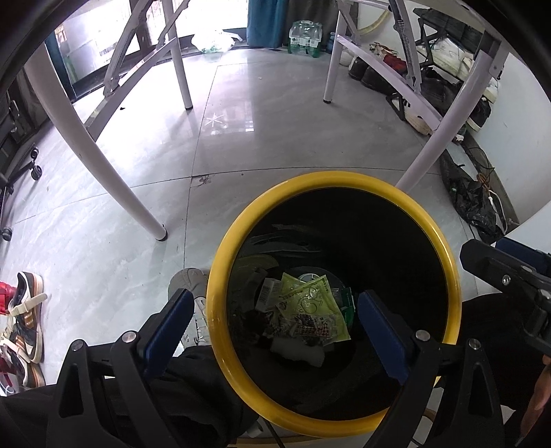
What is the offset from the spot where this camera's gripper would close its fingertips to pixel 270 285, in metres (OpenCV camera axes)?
(-0.006, 0.046, 0.201)

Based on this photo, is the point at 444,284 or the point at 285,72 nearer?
the point at 444,284

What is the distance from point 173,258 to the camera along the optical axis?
39.3 cm

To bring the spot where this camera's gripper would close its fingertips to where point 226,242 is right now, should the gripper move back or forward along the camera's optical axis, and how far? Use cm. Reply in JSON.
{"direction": "forward", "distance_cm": 2.7}

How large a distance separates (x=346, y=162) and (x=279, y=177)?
194 millimetres

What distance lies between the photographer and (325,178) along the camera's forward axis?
18.8cm

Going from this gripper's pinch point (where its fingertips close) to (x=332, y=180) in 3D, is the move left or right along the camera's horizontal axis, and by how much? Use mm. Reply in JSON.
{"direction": "right", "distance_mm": 54}

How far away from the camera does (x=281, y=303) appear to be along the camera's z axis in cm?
34.8

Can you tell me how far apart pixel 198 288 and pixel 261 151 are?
37.4 cm

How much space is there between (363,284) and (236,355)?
0.879 feet

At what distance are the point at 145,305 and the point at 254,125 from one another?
1.785 feet

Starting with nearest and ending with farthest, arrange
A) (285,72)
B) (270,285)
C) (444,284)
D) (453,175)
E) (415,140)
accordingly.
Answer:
(444,284), (270,285), (453,175), (415,140), (285,72)

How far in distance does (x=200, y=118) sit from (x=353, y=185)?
59.4cm

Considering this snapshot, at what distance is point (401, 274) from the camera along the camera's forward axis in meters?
0.23

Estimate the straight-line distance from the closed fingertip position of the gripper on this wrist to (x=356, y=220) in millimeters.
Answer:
155

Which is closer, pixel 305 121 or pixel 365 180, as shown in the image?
pixel 365 180

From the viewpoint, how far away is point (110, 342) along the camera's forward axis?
1.017 feet

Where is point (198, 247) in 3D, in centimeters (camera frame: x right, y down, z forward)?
(-15.2, 2.5, 40.6)

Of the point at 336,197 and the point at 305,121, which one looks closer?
the point at 336,197

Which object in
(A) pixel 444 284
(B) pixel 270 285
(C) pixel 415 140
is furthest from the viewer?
(C) pixel 415 140

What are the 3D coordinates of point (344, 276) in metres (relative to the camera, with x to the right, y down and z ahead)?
(0.126, 0.075, 0.364)

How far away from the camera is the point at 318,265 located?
37.4 cm

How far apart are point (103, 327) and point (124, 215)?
0.899 feet

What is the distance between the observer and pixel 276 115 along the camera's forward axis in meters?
0.59

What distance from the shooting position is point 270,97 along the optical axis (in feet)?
2.09

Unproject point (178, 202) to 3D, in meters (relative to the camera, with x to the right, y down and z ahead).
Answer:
(-0.219, -0.075, 0.447)

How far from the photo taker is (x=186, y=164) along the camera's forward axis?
1.620 ft
